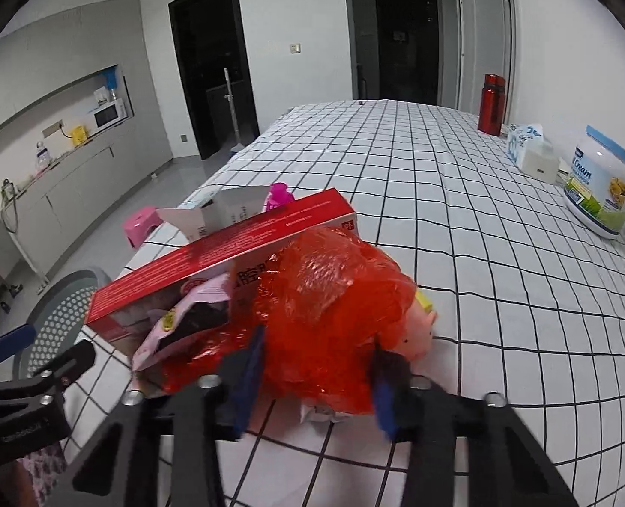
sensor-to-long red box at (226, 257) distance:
14.4 centimeters
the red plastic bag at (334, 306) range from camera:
9.5 centimeters
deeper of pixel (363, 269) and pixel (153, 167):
Pixel (153, 167)
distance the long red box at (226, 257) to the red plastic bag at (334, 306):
7.6 centimeters
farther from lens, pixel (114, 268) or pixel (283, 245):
Pixel (114, 268)
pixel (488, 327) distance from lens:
16.5 centimeters
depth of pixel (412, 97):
285.1 centimeters
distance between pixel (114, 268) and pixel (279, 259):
188.1 centimeters
